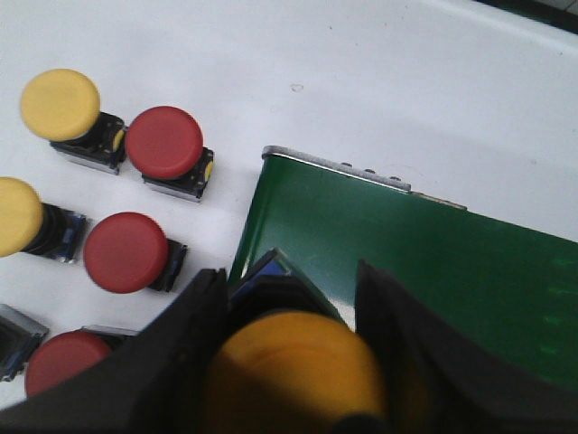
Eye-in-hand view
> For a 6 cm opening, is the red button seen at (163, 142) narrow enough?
yes
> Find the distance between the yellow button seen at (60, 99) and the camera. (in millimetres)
223 mm
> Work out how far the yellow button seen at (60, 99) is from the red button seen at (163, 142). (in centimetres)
5.5 cm
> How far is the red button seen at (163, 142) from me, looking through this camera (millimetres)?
224 mm
